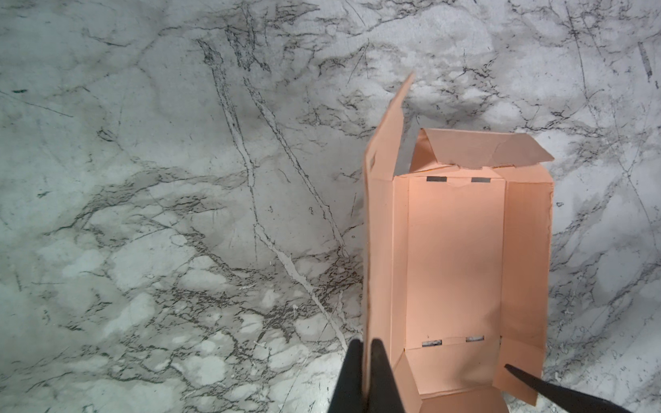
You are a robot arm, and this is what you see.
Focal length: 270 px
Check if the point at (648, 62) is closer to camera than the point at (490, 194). no
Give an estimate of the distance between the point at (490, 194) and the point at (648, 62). 10.9 inches or so.
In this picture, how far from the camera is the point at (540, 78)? Approximately 10.2 inches.
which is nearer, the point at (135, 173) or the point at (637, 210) Should be the point at (135, 173).
